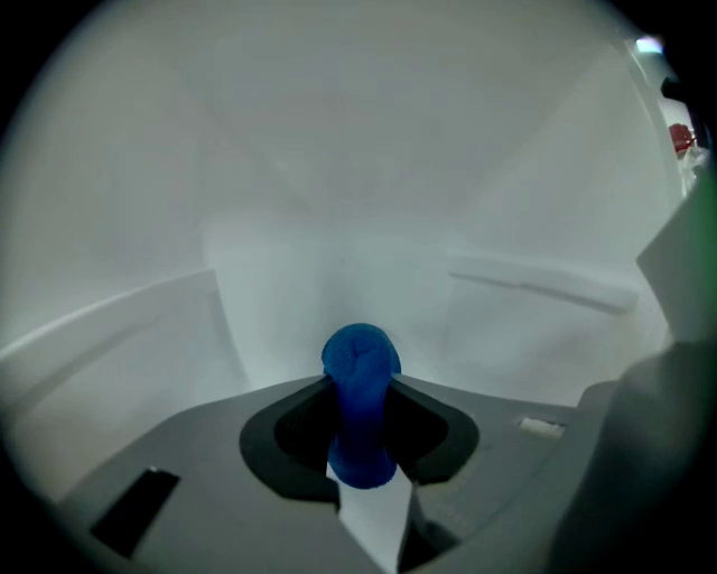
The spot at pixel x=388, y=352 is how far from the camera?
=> about 97 mm
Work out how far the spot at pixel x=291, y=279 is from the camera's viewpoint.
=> about 122 mm
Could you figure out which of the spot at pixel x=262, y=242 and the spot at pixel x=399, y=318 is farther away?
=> the spot at pixel x=399, y=318
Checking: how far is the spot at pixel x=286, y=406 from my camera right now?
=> about 61 mm
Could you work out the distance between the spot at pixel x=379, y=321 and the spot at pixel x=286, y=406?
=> about 96 mm
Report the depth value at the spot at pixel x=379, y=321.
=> about 141 mm
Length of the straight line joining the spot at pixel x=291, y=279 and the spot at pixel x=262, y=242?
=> about 35 mm
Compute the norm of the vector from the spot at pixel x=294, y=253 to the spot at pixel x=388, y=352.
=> about 94 mm
